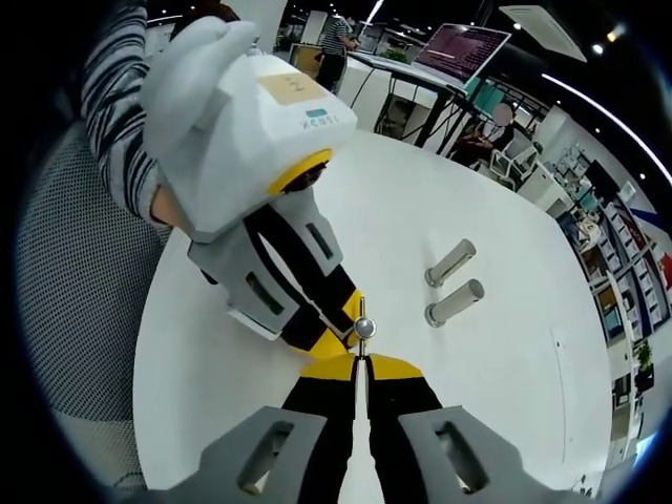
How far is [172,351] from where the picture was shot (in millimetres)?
123

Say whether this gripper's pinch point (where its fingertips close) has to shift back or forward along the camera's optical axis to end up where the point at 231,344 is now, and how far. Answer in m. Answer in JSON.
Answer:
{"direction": "forward", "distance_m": 0.019}

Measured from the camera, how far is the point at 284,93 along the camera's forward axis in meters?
0.05

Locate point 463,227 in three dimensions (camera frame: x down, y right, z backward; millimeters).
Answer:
(-47, 183, -322)

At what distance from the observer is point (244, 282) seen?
0.10 m

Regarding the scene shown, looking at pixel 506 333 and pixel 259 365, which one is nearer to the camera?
pixel 259 365

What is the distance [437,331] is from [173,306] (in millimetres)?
248

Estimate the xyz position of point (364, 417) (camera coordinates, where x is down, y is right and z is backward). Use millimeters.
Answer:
(126, 12, -141)

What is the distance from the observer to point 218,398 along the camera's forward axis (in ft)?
0.39

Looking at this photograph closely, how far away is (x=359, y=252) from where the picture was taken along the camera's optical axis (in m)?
0.23

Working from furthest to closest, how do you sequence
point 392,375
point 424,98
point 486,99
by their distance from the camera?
point 424,98, point 486,99, point 392,375

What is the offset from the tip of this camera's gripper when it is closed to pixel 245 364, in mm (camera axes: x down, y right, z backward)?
(20, -82, -15)

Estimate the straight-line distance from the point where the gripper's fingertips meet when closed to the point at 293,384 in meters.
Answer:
0.06

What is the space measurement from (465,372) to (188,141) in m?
0.27

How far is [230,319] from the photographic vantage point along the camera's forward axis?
15.6 cm

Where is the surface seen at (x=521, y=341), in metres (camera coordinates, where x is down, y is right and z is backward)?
(0.120, 0.242, -0.226)

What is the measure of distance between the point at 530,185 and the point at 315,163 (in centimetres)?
358.9

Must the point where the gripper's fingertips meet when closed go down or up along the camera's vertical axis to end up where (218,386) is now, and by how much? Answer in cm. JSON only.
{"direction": "down", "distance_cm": 3.5}

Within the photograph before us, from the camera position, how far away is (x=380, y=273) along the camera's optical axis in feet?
0.74

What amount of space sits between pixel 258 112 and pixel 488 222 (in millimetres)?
435

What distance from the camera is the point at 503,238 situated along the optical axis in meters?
0.35

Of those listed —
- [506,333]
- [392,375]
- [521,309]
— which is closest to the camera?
[392,375]

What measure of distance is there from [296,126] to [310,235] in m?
0.08

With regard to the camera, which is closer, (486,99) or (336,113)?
(336,113)

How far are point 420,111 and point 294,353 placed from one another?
216.4 cm

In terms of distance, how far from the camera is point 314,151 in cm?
6.4

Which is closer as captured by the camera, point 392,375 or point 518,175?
point 392,375
